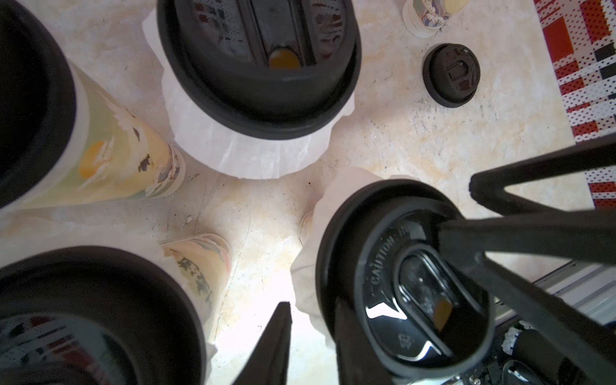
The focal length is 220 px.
How far should the jaws open to grab the black lid at pixel (452,74)?
(A) 180 mm (B) 86 mm (C) 41 mm
-> B
